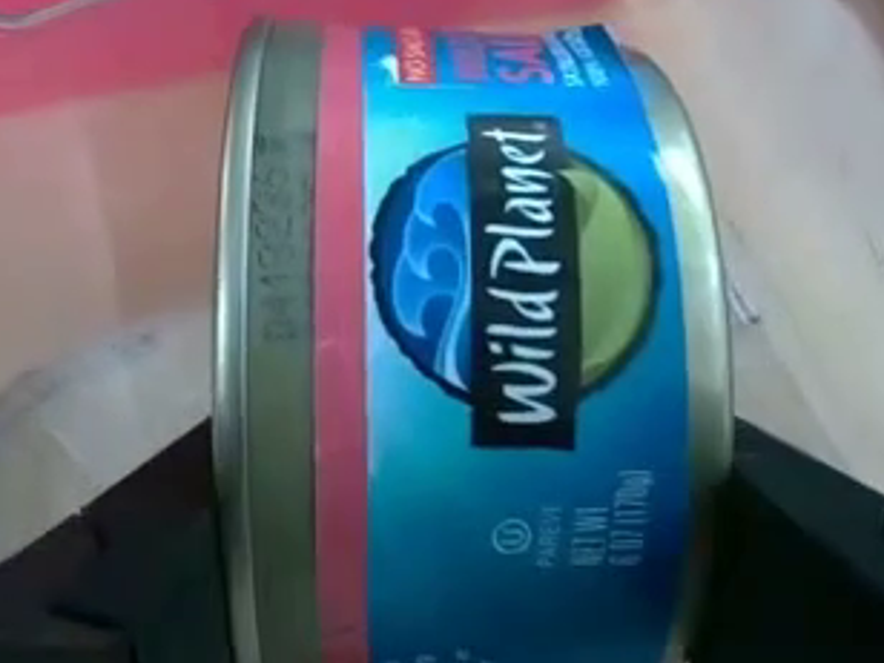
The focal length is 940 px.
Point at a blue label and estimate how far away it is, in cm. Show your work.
Location: (526, 386)
Opposite edges: (364, 375), (683, 373)
Size in the image = sqrt((683 - 364)^2 + (375 - 373)^2) = 319 px
Actual size ≈ 2.7 cm
Depth = focal length * actual size / size in the image = 940 * 2.7 / 319 = 8.0 cm
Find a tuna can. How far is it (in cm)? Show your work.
Location: (477, 417)
Opposite edges: (216, 377), (727, 377)
Size in the image = 727 - 216 = 511 px
Actual size ≈ 4.4 cm
Depth = focal length * actual size / size in the image = 940 * 4.4 / 511 = 8.1 cm
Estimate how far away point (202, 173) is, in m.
0.19
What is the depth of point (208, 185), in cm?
18.7
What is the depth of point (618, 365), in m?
0.08
